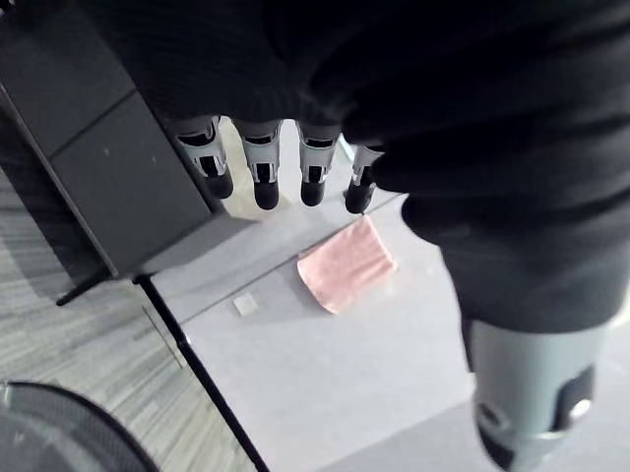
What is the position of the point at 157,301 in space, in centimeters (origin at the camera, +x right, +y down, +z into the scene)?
(-66.0, 22.0, 118.9)

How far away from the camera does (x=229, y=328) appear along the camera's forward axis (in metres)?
1.296

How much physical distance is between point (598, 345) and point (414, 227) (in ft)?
0.200

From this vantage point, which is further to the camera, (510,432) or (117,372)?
(117,372)

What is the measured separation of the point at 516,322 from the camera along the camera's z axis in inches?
2.83

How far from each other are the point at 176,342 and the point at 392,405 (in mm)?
927

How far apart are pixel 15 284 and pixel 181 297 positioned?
0.594 meters

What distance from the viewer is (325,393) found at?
1.293 meters

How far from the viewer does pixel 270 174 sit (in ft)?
0.518

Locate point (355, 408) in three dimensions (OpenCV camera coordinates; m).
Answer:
(0.144, 0.702, 1.287)

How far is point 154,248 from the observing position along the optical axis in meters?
0.826

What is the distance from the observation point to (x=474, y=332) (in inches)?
3.84

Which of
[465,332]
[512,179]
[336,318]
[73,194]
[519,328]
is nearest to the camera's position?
[512,179]

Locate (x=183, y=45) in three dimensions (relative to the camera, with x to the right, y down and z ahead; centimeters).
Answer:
(-3.2, -4.6, 6.8)

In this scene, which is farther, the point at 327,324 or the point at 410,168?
the point at 327,324

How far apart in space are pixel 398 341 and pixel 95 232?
112.6cm

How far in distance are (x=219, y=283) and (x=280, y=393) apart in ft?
1.819

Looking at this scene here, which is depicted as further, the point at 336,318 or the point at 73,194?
the point at 336,318

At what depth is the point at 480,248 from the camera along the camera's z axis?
0.064 meters

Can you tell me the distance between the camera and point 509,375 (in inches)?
3.76

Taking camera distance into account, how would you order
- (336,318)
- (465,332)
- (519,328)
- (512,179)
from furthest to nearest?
(336,318) → (465,332) → (519,328) → (512,179)

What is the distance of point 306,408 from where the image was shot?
1309 millimetres
